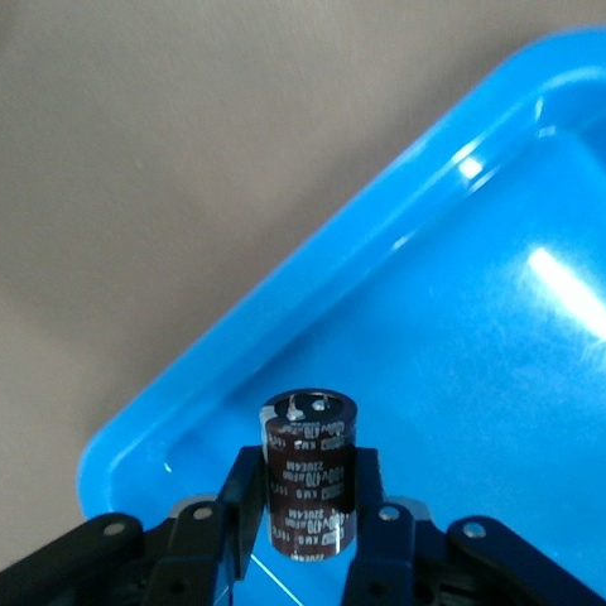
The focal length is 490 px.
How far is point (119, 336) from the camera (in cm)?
20.9
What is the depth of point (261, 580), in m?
0.224
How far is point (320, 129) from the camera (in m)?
0.179
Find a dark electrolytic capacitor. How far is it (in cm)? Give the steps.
Pixel: (307, 423)
Opposite edges: (308, 389), (308, 561)
Apparent size = 561 - 389 = 172 px
Real size ≈ 5.0 cm
Distance = focal length * real size / apparent size = 490 * 5.0 / 172 = 14.2 cm
